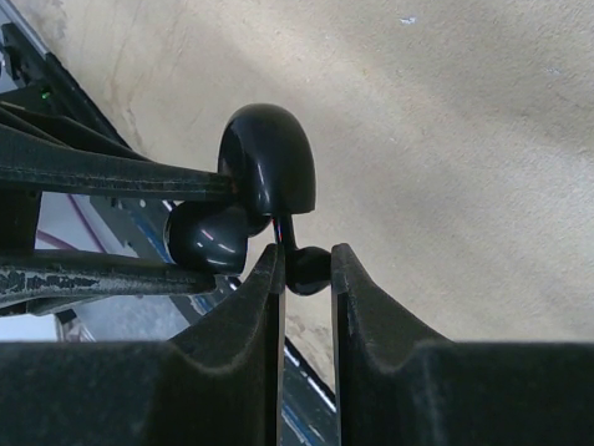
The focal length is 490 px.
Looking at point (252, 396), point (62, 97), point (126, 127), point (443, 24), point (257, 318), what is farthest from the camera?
point (62, 97)

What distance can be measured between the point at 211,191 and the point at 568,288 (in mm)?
134

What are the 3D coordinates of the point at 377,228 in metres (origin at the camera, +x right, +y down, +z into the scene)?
(0.039, 0.003, 0.235)

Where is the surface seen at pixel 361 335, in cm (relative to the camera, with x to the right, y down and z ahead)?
(1.0, 1.8, 7.8)

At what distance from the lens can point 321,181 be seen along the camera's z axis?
250mm

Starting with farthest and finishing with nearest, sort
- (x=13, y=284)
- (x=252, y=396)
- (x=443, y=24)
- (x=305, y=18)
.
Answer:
(x=305, y=18)
(x=443, y=24)
(x=13, y=284)
(x=252, y=396)

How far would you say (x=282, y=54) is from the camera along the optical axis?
0.753 ft

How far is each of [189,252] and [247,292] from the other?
0.142 ft

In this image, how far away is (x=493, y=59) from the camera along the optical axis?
0.158 meters

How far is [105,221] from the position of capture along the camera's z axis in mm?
505

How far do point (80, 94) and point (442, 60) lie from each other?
0.351m

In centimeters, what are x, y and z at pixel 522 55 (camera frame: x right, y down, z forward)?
(7.2, -5.4, 15.1)

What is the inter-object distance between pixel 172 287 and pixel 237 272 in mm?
19

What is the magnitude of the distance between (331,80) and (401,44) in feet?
0.135

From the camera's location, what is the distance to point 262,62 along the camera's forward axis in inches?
9.51

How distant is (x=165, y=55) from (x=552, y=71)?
0.765 feet

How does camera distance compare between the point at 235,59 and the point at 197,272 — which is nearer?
the point at 197,272

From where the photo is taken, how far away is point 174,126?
1.098ft

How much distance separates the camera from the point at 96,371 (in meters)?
0.034

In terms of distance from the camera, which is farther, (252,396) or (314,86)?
(314,86)

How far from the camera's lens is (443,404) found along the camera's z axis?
3.3 cm

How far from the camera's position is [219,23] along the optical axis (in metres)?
0.252
